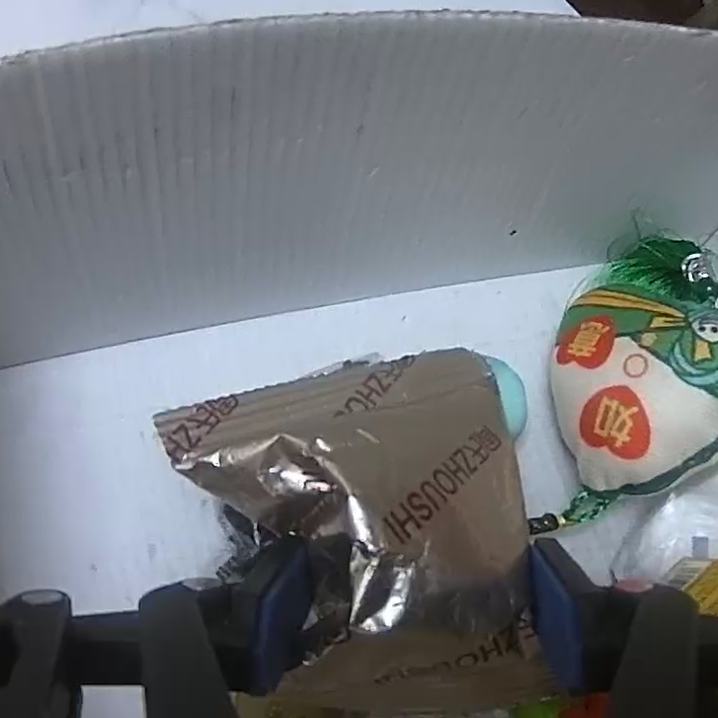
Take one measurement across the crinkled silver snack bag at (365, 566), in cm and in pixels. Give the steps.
True size ≈ 7.2 cm
Edge pixels: (319, 375), (401, 709)
Size in the image = √((401 - 319)² + (709 - 375)²) = 344 px
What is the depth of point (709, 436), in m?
0.187
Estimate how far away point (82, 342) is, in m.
0.198
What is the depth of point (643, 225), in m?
0.245
